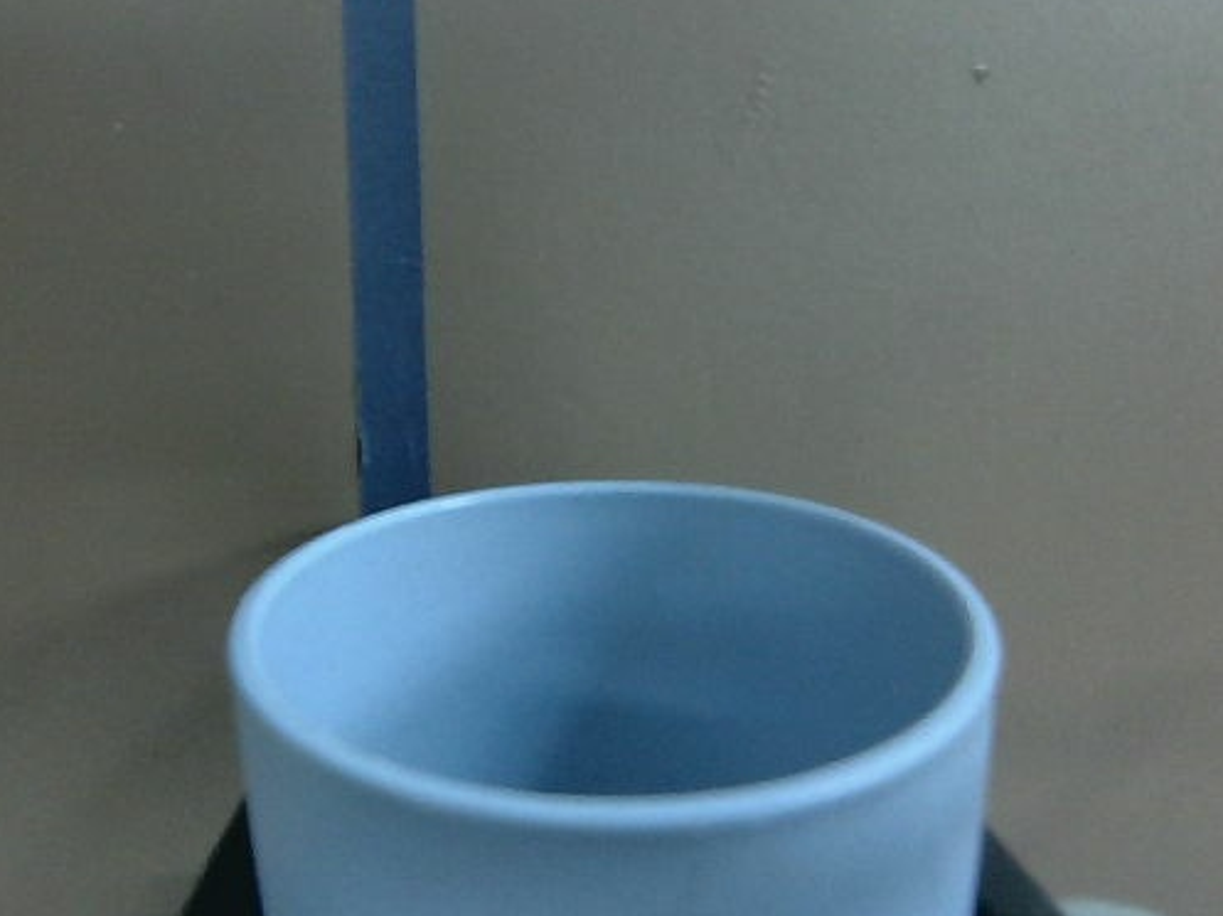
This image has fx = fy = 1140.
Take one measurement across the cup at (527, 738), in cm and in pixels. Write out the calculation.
Physical size ≈ 8.7 cm
Endpoints: (239, 738), (990, 738)
Apparent size = 990 − 239 = 751 px
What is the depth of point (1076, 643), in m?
0.193
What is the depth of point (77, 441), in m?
0.152
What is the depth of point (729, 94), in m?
0.170
